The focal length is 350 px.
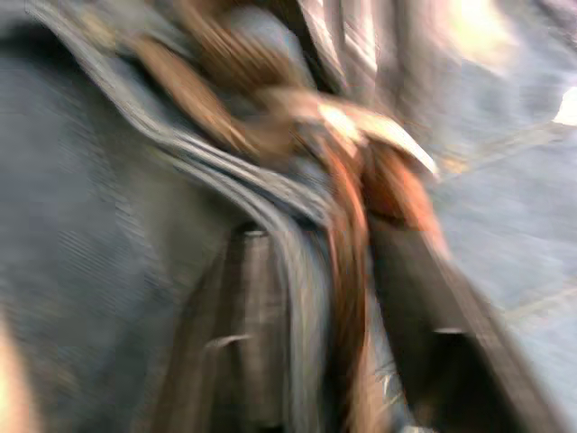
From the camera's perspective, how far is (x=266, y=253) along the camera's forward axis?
7.6 centimetres

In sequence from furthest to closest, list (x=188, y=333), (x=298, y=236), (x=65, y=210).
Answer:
(x=65, y=210)
(x=298, y=236)
(x=188, y=333)

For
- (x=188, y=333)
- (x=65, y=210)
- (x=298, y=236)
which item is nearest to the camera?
(x=188, y=333)

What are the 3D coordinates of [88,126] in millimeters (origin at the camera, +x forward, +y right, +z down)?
(117, -66, -28)

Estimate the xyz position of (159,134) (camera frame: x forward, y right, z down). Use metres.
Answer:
(0.087, -0.032, -0.019)

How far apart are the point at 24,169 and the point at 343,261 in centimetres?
10.0

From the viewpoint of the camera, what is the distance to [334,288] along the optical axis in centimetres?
7.9

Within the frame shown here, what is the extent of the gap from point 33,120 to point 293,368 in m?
0.111

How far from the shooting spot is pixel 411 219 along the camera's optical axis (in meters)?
0.080

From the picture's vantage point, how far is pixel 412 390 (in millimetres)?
65

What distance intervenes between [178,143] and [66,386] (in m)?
0.070

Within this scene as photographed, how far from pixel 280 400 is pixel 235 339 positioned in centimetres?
1.6

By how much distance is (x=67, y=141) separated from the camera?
0.114 m

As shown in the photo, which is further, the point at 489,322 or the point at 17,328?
the point at 17,328

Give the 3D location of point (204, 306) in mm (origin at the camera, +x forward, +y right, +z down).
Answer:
(64, -15, 17)

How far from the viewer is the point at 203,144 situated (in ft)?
0.282

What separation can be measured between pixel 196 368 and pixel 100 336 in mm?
56

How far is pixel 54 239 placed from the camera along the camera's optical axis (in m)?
0.102

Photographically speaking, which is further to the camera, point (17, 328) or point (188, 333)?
point (17, 328)

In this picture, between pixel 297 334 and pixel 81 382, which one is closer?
pixel 297 334

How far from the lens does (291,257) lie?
0.256ft

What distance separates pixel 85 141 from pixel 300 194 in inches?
3.12

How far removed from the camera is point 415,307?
0.212 feet
